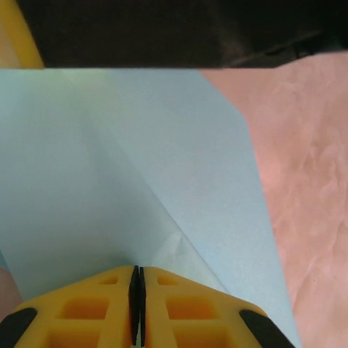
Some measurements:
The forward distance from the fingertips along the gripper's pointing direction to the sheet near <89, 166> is 1.5 cm.
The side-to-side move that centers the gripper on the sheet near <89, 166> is 1.6 cm to the left.
